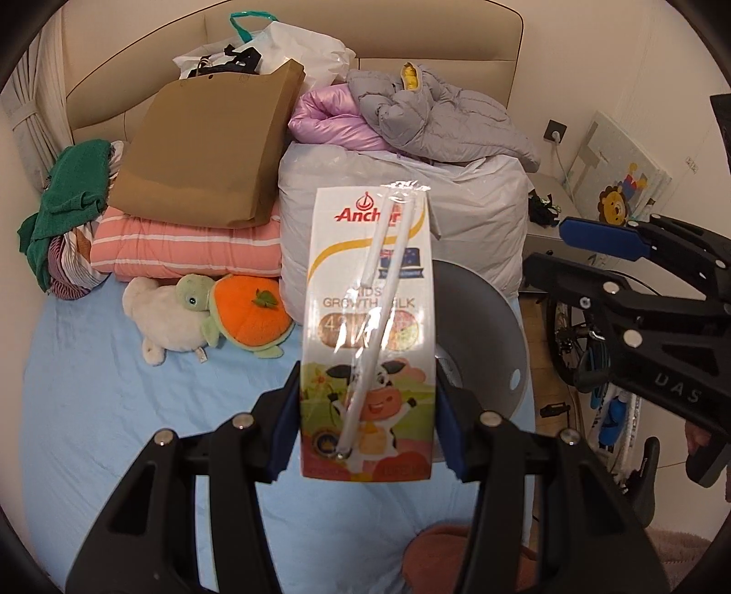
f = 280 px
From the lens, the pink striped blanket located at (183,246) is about 46.1cm away.
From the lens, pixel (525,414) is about 48.4cm away.
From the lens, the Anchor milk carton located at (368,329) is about 9.7cm away.
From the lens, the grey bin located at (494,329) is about 32.6cm away.
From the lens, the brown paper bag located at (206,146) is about 37.7cm away.
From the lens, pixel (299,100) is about 40.2cm away.
